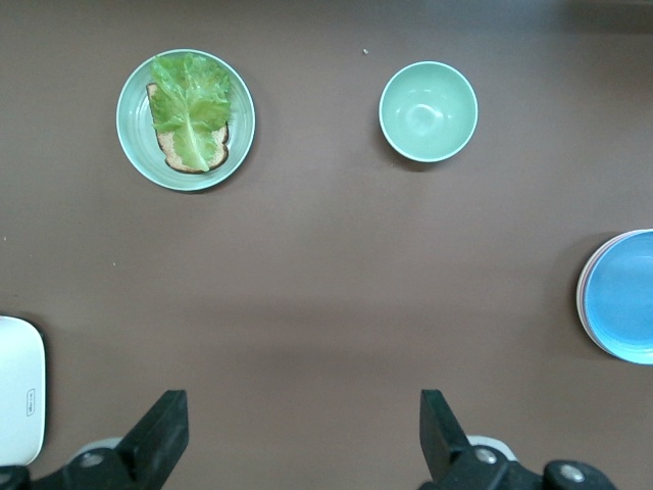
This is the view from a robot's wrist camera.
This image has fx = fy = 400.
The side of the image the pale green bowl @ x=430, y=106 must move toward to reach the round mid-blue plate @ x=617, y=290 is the right.
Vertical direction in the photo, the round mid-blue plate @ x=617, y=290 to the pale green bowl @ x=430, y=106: up.
